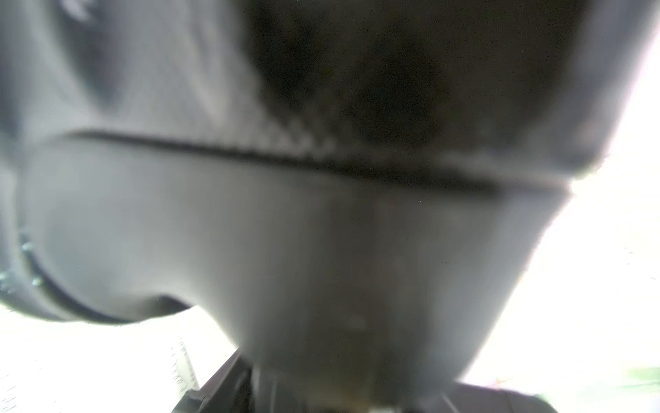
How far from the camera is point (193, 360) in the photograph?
0.447m

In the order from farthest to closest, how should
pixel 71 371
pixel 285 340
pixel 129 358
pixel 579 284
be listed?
pixel 129 358, pixel 71 371, pixel 579 284, pixel 285 340

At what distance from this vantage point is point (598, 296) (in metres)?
0.198

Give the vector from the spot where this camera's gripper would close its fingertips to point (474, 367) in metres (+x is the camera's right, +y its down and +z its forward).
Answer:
(0.162, 0.118, 0.157)

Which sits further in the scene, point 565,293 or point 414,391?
point 565,293

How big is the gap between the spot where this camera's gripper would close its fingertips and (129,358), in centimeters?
47.8

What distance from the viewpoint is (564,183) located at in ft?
0.233

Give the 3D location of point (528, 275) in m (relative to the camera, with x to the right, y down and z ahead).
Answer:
(0.187, 0.064, 0.214)

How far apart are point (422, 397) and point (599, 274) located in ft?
0.815

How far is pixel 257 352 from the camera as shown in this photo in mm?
51

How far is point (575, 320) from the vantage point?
8.20 inches

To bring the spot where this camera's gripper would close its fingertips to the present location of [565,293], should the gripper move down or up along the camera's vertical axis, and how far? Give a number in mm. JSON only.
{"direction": "down", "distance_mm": 27}

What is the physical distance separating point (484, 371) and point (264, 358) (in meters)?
0.304

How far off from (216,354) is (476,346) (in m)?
0.477

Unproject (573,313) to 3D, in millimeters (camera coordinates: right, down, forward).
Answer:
(222, 94, 208)

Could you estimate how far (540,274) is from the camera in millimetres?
210

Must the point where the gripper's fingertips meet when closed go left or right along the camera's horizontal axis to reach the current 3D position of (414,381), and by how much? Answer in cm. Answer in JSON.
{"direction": "right", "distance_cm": 1.9}

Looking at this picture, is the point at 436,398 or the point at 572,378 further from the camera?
the point at 572,378

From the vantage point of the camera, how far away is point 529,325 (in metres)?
0.223

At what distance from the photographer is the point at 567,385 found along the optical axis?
0.224 meters

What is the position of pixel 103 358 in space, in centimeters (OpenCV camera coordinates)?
(-34.5, 22.7, 35.7)

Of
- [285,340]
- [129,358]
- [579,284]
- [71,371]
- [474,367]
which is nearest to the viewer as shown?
[285,340]

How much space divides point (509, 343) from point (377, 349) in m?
0.276

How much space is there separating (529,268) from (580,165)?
7.57 inches

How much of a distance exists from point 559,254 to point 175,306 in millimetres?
284

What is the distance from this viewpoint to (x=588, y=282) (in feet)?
0.652

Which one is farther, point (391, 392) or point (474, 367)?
point (474, 367)
